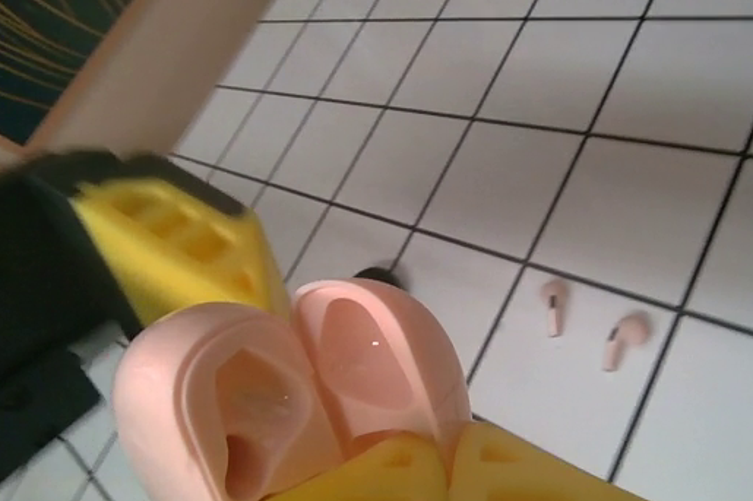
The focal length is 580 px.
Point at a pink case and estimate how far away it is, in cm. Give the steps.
Pixel: (240, 402)
Edge pixels: (128, 452), (447, 339)
Span in pixels = √((447 - 128)² + (452 - 339)²) = 338 px
Real span ≈ 4.8 cm
Distance from the camera = focal length × real span / span in pixels = 580 × 4.8 / 338 = 8.2 cm
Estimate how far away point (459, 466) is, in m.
0.076
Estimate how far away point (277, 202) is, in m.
0.536
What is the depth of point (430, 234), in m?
0.423
